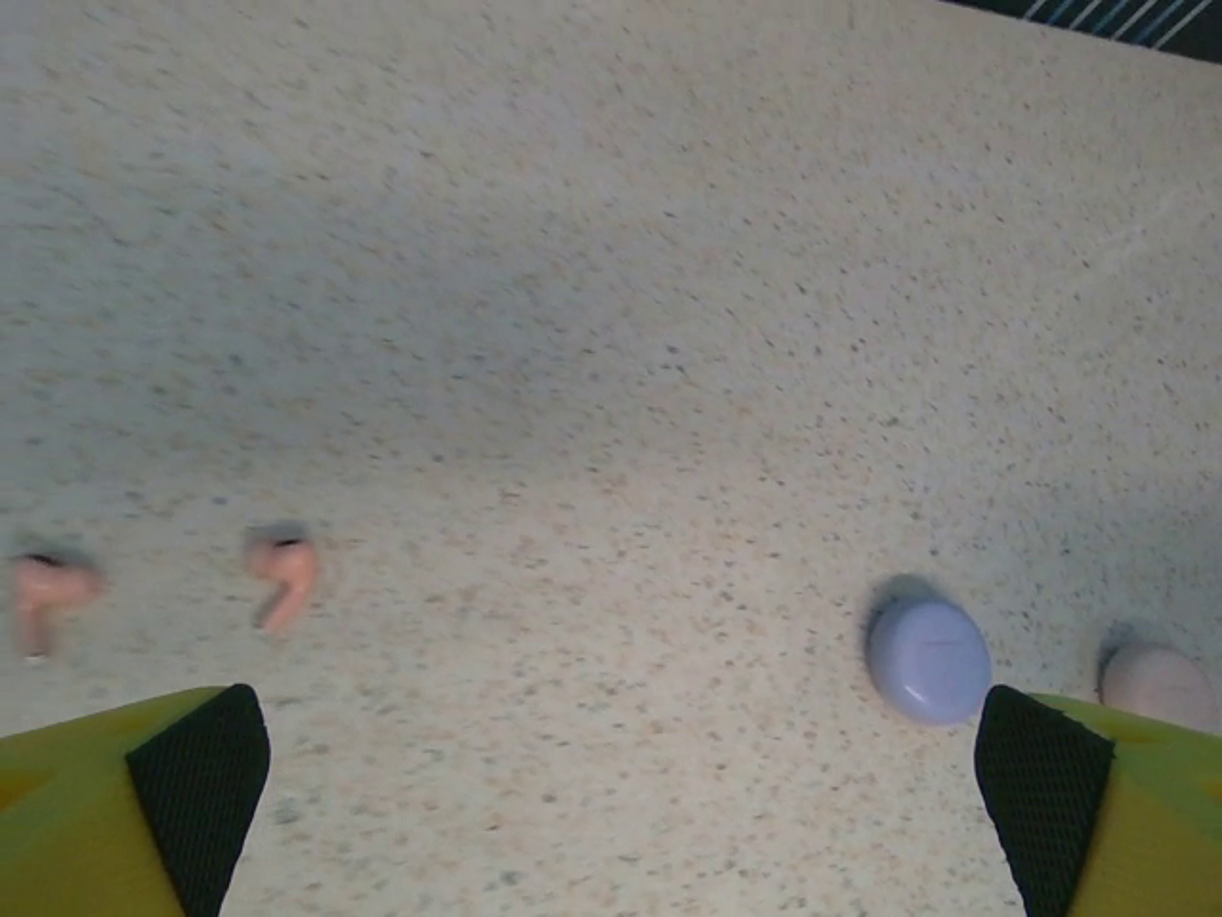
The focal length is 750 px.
Q1. If this photo were rotated a quarter turn anticlockwise, which part would the beige case @ (1154, 681) end up in, bottom or top?
A1. Top.

Q2. Panning which way, right or left, would bring the purple case @ (928, 658) through the centre of the view before it exits?
A2. Right.

